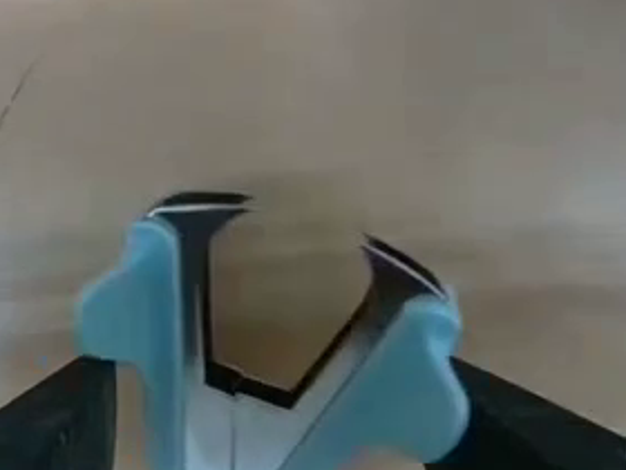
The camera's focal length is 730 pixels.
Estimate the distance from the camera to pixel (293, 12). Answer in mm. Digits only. 124
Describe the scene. Two light blue pieces with dark, curved metal tips form an open jaw shape at the bottom of the view. Black parts show at the lower left and right corners. Behind them is a blurry, pale brownish surface with nothing clearly resting on it.
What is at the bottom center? Open jaws with light blue sides
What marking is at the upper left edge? There is a thin dark line running diagonally across the pale surface.
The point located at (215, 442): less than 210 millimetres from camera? Yes.
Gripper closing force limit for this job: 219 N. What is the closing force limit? 219 N
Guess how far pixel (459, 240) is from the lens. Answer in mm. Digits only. 128
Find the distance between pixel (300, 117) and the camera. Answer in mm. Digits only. 125
